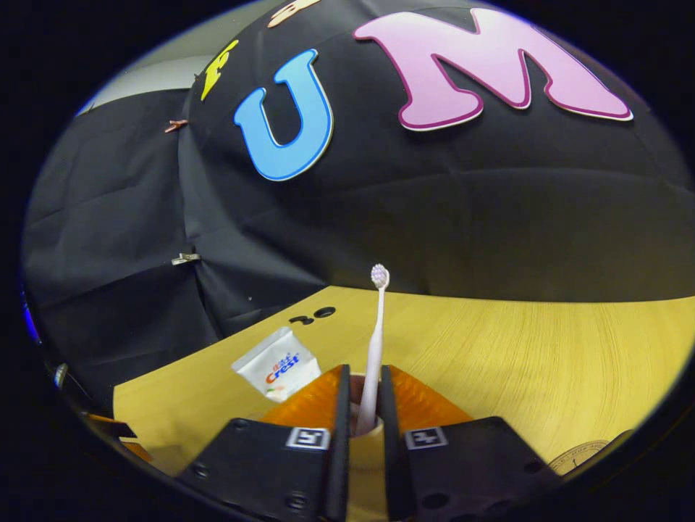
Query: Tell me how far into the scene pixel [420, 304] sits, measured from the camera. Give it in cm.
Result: 44.1
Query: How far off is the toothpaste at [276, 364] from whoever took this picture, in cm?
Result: 14.5
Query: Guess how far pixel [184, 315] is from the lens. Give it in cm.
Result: 76.4
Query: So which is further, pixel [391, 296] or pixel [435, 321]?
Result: pixel [391, 296]
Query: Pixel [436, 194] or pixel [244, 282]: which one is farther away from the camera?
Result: pixel [244, 282]
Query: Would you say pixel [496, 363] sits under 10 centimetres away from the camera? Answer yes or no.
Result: No.
